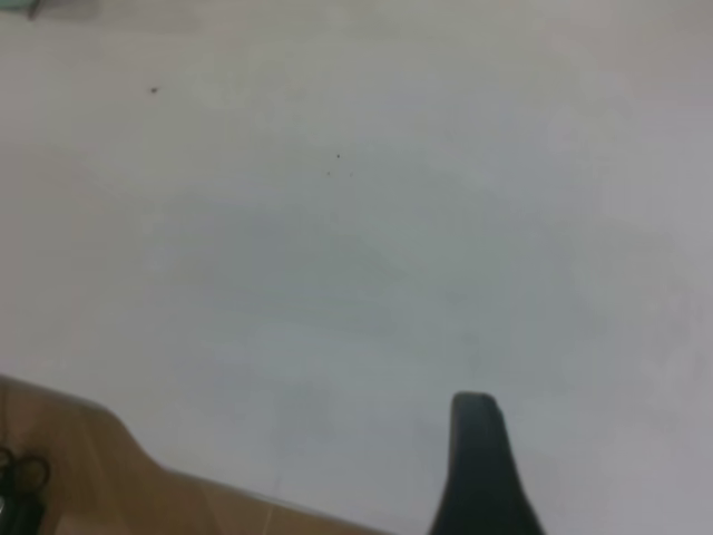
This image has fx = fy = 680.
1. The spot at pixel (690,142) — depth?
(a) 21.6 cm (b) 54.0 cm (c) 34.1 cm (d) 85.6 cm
b
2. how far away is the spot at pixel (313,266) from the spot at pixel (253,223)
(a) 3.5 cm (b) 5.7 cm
b
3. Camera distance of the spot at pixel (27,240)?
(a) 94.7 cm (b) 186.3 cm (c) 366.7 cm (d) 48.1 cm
d
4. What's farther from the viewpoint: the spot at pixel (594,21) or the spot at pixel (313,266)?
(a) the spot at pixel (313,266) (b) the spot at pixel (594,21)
b
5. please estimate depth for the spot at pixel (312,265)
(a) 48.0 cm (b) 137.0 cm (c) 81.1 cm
a
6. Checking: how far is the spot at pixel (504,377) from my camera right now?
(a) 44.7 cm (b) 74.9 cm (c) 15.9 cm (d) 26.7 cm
a
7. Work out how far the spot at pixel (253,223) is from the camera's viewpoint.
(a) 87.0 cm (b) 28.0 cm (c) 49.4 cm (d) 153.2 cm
c
